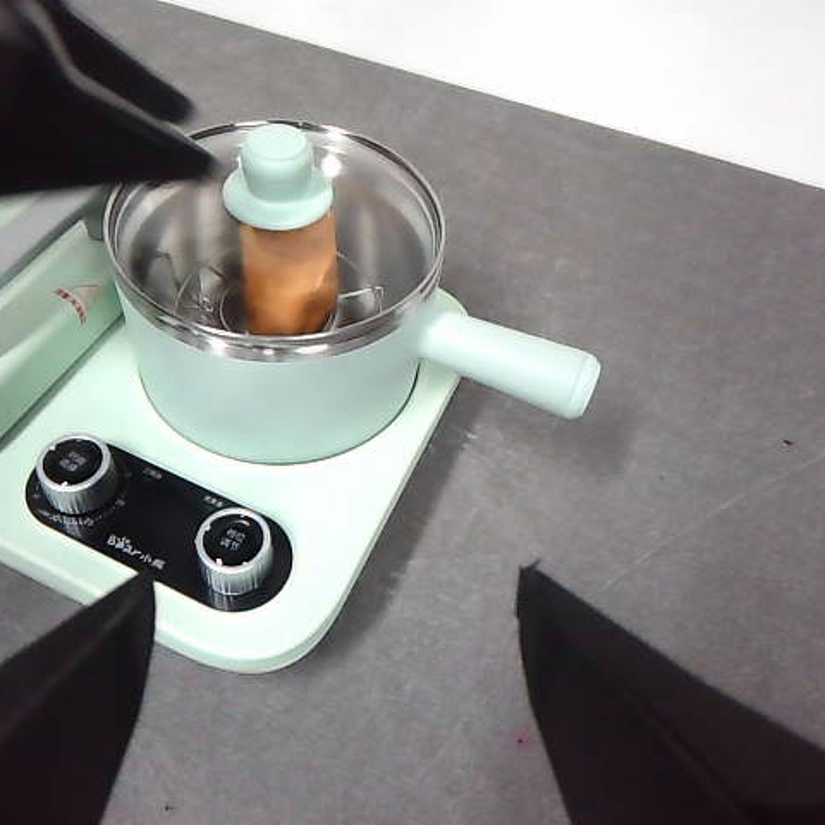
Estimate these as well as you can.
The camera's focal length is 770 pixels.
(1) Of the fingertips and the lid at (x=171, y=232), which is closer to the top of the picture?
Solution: The lid at (x=171, y=232) is nearer the top of the picture than the fingertips.
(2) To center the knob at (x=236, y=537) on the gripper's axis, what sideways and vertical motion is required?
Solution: To line the gripper up with the knob at (x=236, y=537) in its own frame, it should move 4.4 cm left and 10.2 cm down.
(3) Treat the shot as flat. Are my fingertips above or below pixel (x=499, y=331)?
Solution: The fingertips appear below pixel (x=499, y=331) in the shot.
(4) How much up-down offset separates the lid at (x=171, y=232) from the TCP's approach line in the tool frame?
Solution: Estimate: 1.4 cm up.
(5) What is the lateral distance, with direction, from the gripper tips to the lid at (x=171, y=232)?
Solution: About 8.3 cm left.
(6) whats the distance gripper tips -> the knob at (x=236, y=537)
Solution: The fingertips are 22.0 cm from the knob at (x=236, y=537).
